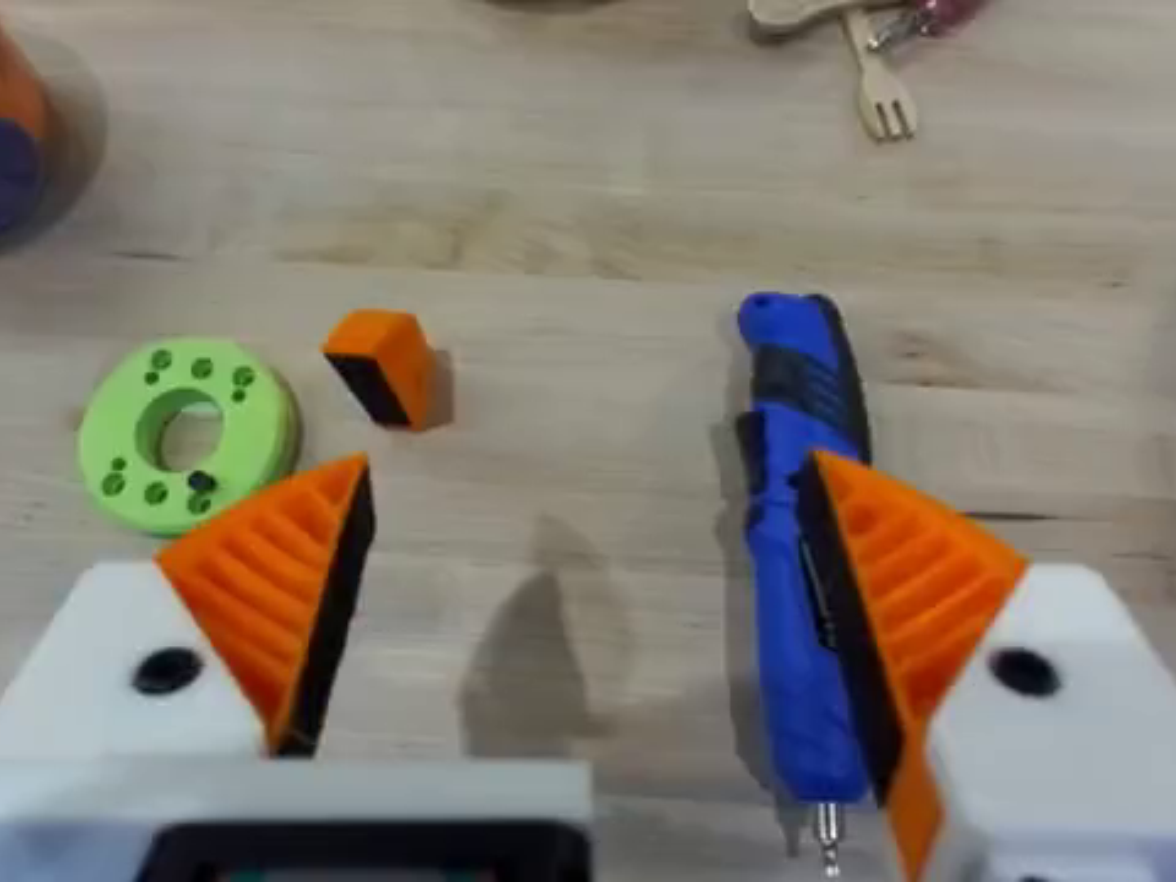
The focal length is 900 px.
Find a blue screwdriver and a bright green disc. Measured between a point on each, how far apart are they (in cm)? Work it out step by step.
Blue screwdriver: at (804, 417), depth: about 35.9 cm
Bright green disc: at (189, 371), depth: about 38.9 cm
Offset across the image: about 26.0 cm
Depth offset = 38.9 - 35.9 = 3.0 cm
Straight-line distance = sqrt(offset across the image^2 + depth offset^2) = sqrt(26.0^2 + 3.0^2) = 26.2 cm
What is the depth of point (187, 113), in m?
0.457
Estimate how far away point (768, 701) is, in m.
0.330
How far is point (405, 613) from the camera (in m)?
0.375
